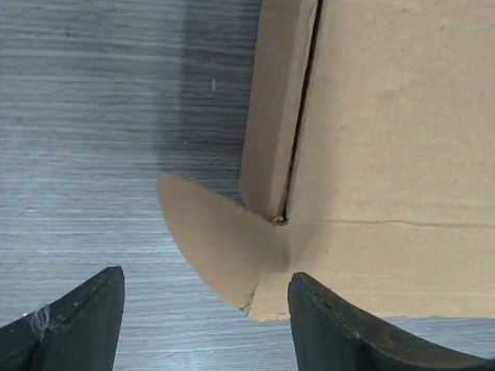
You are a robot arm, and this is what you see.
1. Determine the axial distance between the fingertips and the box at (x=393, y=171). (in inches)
0.9 inches
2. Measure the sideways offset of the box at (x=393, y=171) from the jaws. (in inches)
2.6 inches to the right
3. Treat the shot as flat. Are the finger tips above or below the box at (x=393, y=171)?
below
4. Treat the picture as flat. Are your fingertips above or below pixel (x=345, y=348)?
above
